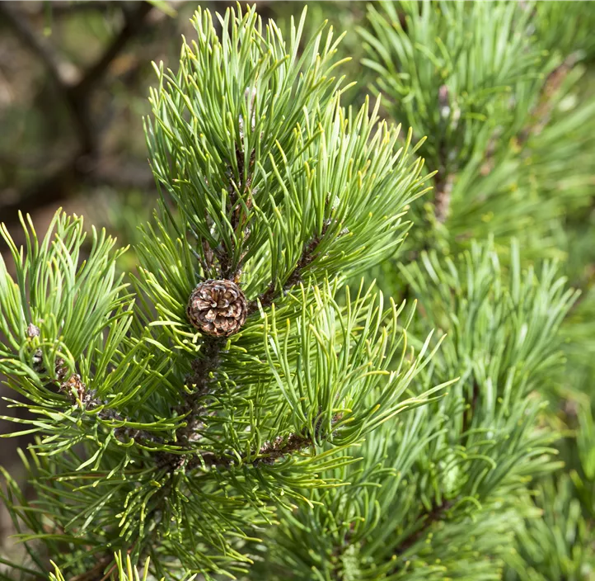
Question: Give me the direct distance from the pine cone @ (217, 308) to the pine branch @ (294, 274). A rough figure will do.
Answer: 5 cm

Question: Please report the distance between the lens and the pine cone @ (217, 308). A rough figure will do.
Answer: 47 cm

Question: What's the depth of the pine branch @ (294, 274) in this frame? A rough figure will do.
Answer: 50 cm

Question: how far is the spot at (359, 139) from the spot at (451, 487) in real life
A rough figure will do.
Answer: 23 cm

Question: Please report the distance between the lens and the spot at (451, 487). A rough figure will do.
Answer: 59 cm

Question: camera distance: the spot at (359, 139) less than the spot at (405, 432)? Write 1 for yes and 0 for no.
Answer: 1

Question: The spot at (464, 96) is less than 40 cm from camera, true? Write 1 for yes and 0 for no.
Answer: 0

